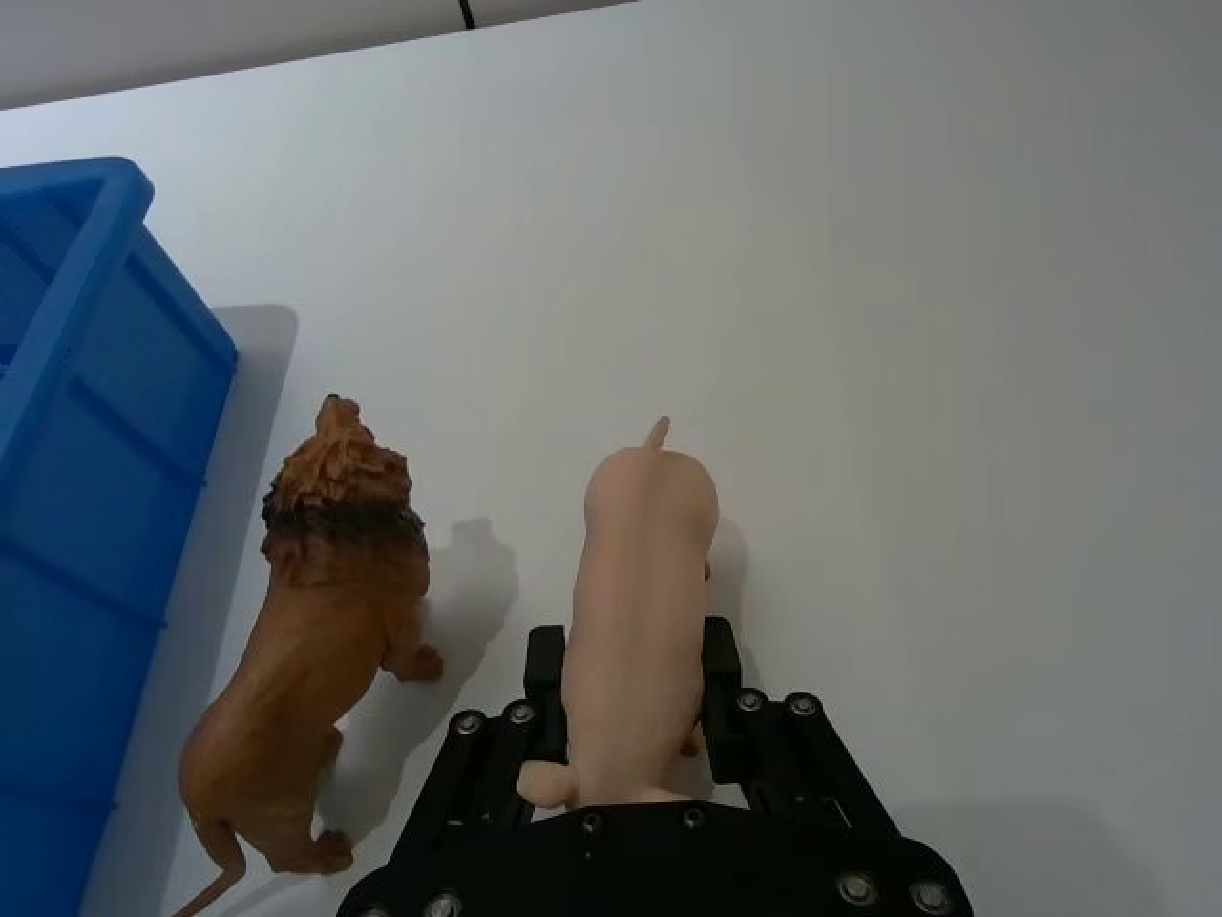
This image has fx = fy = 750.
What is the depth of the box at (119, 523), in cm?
20.8
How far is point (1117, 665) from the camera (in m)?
0.17
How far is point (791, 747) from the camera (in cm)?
13.7
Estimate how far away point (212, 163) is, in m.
0.34
